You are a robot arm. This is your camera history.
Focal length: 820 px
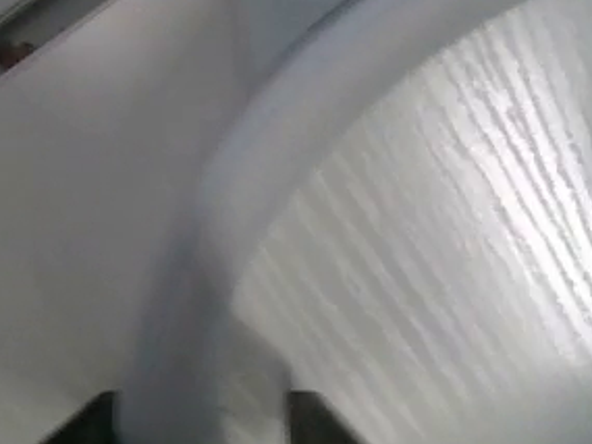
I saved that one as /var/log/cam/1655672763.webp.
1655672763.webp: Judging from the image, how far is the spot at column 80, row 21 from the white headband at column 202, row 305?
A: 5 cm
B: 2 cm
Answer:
A: 5 cm
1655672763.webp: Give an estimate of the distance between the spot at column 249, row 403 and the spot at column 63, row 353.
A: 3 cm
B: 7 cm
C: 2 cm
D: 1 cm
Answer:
A: 3 cm
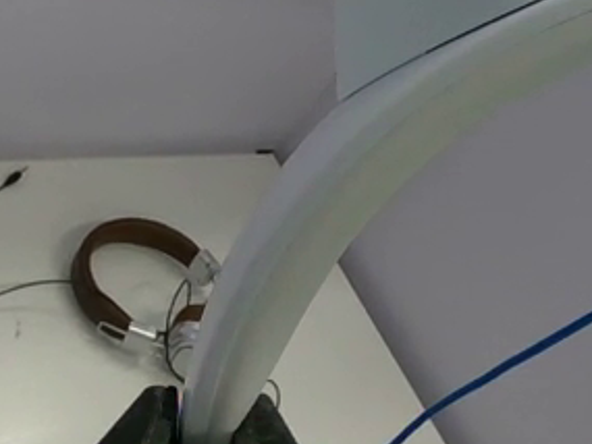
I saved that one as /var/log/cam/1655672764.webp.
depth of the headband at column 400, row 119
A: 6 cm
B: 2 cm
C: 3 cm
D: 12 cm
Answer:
D: 12 cm
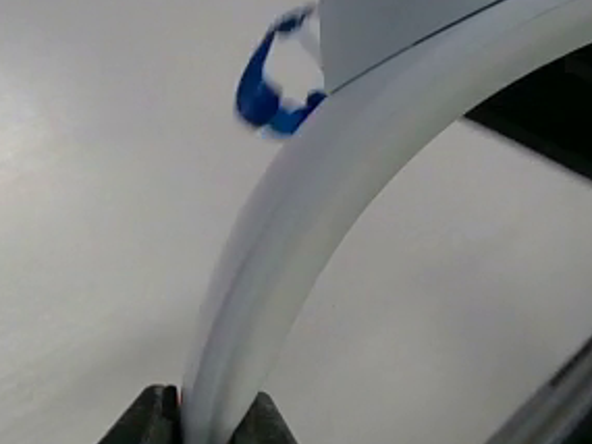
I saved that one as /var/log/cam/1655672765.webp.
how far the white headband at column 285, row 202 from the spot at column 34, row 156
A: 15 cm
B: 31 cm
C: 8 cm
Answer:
B: 31 cm
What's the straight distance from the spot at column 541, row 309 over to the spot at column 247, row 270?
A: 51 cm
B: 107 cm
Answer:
A: 51 cm
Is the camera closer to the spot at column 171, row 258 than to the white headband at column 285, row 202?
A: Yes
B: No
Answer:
B: No
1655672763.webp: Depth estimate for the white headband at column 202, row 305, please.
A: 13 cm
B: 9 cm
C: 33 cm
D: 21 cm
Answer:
A: 13 cm
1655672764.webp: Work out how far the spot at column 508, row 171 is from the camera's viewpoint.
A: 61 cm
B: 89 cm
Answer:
B: 89 cm
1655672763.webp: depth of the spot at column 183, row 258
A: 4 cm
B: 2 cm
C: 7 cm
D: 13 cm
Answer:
D: 13 cm
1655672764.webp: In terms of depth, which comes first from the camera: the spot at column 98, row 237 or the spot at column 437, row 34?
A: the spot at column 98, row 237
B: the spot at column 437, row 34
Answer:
B: the spot at column 437, row 34
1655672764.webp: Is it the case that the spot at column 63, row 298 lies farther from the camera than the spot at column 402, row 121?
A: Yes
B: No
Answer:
A: Yes
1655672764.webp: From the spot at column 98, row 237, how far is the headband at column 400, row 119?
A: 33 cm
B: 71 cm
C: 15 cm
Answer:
B: 71 cm
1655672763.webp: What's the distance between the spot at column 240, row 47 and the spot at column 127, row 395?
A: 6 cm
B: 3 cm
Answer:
A: 6 cm
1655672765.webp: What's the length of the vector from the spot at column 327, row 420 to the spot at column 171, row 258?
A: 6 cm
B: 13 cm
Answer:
B: 13 cm
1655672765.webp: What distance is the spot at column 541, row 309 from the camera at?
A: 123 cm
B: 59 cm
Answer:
B: 59 cm
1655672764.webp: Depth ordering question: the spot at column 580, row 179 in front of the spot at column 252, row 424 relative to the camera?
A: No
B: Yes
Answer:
A: No
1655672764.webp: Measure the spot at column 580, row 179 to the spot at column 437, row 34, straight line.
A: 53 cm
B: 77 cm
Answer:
B: 77 cm
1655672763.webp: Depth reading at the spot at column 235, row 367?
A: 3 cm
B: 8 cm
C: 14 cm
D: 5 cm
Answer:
C: 14 cm
